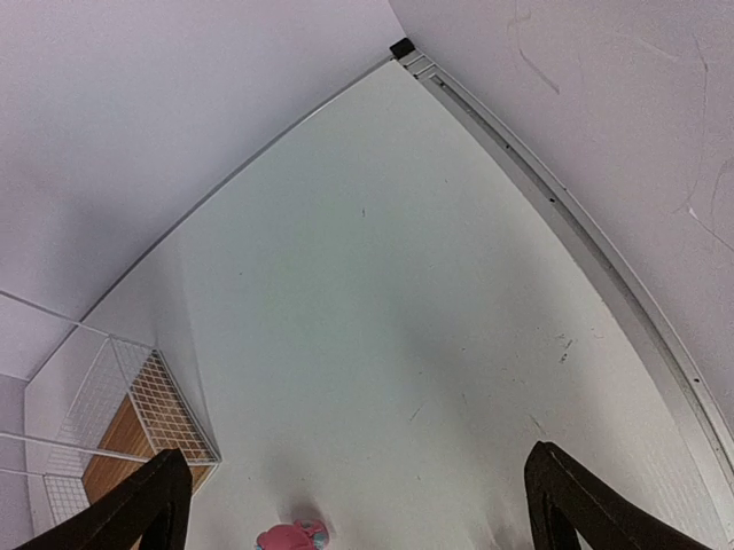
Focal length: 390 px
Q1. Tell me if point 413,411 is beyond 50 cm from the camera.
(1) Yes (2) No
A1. (2) No

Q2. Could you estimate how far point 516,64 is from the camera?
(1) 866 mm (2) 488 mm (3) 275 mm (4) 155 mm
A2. (3) 275 mm

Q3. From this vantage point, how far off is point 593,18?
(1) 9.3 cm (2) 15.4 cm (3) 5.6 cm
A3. (2) 15.4 cm

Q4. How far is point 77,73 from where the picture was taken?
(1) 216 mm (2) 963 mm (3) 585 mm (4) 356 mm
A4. (4) 356 mm

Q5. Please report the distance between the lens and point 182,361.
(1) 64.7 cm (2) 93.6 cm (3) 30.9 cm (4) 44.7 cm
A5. (4) 44.7 cm

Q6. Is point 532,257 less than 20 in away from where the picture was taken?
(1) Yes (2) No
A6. (1) Yes

